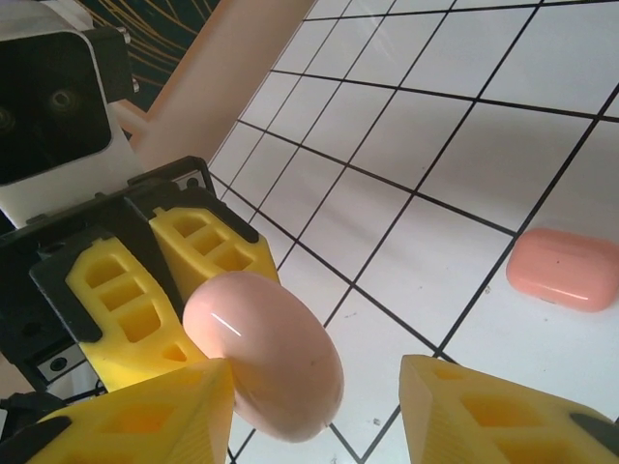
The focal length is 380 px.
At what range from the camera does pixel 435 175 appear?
337mm

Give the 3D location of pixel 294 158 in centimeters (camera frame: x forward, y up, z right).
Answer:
(49.2, 10.0, -1.9)

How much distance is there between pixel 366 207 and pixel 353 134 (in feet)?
0.34

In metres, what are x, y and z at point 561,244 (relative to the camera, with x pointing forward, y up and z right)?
(0.231, -0.005, 0.154)

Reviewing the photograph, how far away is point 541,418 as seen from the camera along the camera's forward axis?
6.2 cm

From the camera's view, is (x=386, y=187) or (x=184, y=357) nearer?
(x=184, y=357)

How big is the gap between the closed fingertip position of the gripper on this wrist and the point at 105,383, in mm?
56

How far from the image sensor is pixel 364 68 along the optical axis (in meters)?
0.47

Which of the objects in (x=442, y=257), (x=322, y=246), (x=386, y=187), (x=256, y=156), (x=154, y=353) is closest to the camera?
(x=154, y=353)

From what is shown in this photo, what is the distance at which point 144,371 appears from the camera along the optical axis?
0.10 meters

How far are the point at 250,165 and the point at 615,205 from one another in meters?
0.43

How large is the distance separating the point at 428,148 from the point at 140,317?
31.3 cm

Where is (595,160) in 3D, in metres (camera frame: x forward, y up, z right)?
(0.256, 0.051, 0.194)

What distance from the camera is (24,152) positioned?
0.11m

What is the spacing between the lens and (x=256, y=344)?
0.287 ft

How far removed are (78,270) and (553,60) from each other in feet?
1.19

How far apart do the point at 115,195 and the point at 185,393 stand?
3.82 inches

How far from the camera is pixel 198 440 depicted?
6.7cm

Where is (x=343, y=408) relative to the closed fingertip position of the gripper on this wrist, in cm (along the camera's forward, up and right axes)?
(21.0, -10.3, 2.6)

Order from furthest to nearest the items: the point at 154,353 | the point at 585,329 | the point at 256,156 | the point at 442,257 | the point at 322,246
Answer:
the point at 256,156 → the point at 322,246 → the point at 442,257 → the point at 585,329 → the point at 154,353

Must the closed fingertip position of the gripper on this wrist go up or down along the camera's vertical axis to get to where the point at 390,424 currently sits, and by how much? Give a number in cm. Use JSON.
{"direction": "down", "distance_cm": 10.2}

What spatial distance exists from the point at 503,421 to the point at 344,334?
0.27 meters

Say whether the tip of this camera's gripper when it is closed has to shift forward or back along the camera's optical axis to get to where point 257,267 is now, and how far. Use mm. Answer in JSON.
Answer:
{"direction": "forward", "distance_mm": 32}

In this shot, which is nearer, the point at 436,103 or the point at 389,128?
the point at 436,103

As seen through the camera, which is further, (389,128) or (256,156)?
(256,156)

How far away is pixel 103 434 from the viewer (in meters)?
0.06

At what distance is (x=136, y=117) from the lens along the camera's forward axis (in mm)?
626
